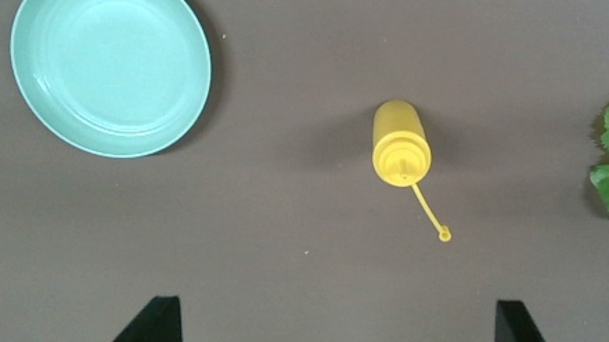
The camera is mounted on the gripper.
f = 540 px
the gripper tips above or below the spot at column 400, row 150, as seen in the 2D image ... Below
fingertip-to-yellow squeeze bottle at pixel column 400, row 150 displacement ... Right: 3 centimetres, up: 0 centimetres and forward: 26 centimetres
